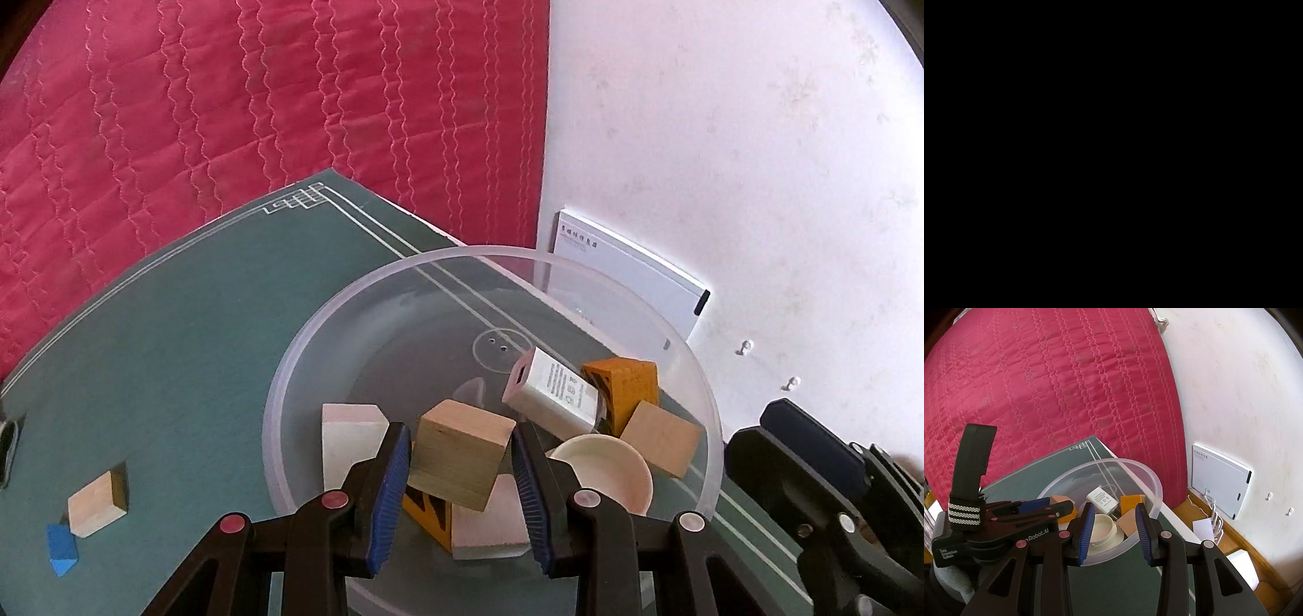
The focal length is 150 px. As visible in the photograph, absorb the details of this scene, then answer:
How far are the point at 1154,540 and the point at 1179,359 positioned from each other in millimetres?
816

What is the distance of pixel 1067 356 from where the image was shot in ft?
1.49

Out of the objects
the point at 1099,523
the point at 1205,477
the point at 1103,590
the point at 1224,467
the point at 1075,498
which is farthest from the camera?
the point at 1205,477

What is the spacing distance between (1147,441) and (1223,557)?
0.69 meters

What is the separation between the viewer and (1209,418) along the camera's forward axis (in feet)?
1.88

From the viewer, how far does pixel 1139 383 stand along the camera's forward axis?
0.59 metres

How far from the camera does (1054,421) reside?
55.7cm

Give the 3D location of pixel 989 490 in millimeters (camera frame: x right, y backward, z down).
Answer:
(-551, -467, 98)

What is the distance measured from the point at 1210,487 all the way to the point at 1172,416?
1.556ft

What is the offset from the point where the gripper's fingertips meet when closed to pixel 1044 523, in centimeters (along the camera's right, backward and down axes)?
(-5.7, 2.6, 0.9)

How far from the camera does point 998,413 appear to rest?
44.9 cm

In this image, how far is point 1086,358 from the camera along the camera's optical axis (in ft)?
1.58

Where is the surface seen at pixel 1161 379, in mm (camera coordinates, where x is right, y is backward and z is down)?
(240, -608, -452)

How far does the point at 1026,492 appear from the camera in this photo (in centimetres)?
36.1

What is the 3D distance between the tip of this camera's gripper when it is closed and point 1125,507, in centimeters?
7.5

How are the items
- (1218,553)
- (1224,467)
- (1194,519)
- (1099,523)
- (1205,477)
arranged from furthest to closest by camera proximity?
(1194,519) → (1205,477) → (1224,467) → (1099,523) → (1218,553)

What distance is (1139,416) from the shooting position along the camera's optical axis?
0.65 meters

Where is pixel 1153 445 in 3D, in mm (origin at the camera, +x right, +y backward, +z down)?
(207, -734, -117)

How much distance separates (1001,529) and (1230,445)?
77.6 cm

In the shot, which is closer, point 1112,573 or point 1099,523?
point 1112,573

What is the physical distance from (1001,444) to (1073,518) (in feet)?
1.81

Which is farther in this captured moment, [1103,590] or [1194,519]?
[1194,519]

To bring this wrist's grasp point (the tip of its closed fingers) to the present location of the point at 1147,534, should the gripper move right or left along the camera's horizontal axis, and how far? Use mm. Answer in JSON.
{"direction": "right", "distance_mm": 19}

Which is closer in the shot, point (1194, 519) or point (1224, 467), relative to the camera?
point (1224, 467)

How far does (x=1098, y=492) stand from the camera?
0.729 feet

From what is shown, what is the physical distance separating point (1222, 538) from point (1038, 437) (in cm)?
115.1

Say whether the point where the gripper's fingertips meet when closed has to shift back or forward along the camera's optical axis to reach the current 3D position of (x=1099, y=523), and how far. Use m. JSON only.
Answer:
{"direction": "forward", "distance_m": 0.058}
